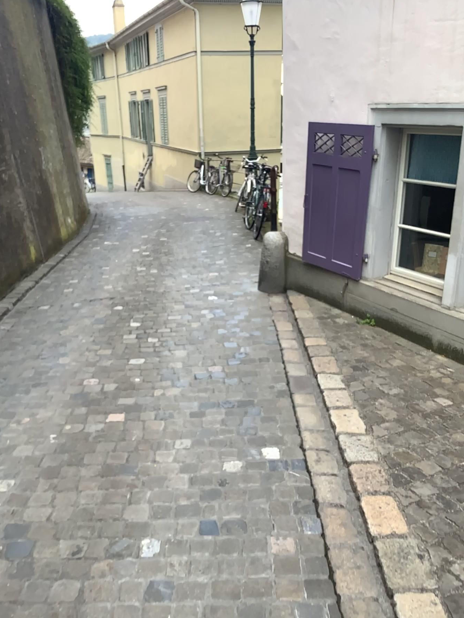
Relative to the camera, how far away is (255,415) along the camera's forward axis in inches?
120

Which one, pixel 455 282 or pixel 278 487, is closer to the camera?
pixel 278 487

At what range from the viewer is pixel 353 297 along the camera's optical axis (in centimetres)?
444

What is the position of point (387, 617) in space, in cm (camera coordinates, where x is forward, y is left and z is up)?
(177, -49, -98)

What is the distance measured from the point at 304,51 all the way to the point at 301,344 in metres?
2.41

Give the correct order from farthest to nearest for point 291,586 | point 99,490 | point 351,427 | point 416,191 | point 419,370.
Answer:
point 416,191
point 419,370
point 351,427
point 99,490
point 291,586

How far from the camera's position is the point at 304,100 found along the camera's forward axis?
182 inches

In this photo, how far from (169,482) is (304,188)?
297cm

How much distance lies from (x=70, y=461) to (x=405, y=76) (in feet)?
10.0

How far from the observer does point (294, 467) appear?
2.56m

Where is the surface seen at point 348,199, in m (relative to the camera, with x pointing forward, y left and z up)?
(4.28, -0.89, 0.84)

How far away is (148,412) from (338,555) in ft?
4.62

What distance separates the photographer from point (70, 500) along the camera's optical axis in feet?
7.69

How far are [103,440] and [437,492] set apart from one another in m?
1.58

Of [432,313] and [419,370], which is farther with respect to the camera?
[432,313]

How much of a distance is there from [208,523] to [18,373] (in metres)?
2.04

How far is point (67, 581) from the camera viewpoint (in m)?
1.91

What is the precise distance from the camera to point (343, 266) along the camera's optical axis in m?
4.46

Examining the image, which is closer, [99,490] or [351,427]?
[99,490]

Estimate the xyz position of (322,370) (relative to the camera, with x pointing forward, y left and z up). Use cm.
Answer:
(350, -57, -39)

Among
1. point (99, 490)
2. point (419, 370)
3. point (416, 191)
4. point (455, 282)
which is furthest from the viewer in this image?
point (416, 191)

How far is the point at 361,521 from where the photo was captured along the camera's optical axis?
85.7 inches

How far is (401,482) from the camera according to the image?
93.5 inches
